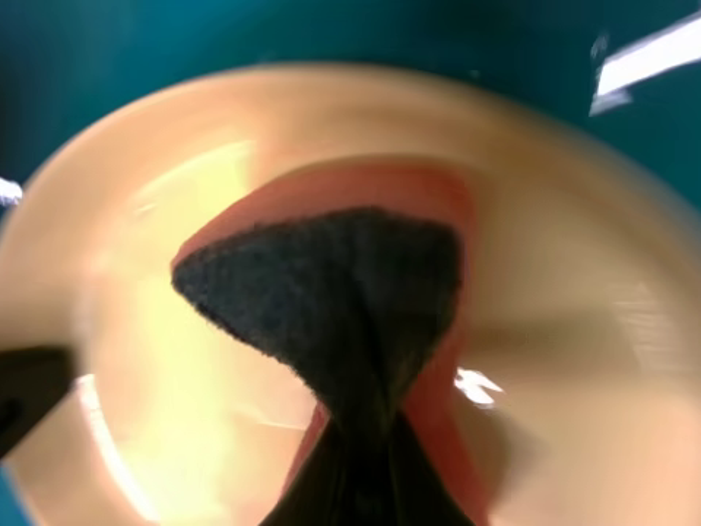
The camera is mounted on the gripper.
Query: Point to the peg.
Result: No peg in view, so I can't say.
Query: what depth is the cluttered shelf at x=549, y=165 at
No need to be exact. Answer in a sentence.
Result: I don't see the cluttered shelf anywhere in the frame.
